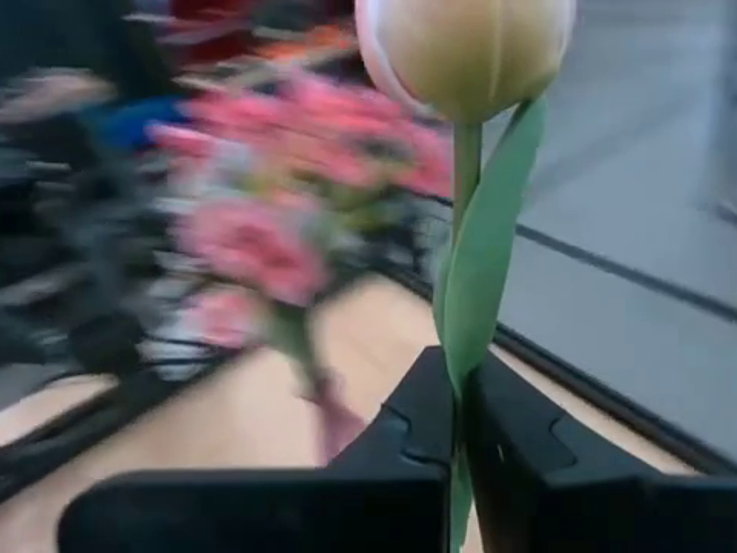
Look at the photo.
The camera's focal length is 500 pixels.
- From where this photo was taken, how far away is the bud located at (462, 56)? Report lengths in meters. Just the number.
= 0.079
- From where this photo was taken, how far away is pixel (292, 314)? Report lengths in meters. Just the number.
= 0.315
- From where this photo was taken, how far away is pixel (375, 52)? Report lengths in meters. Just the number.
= 0.087
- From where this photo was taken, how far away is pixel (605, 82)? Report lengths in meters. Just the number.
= 3.290
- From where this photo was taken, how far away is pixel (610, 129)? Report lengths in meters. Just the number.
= 2.799
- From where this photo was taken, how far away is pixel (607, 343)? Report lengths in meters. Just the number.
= 1.605
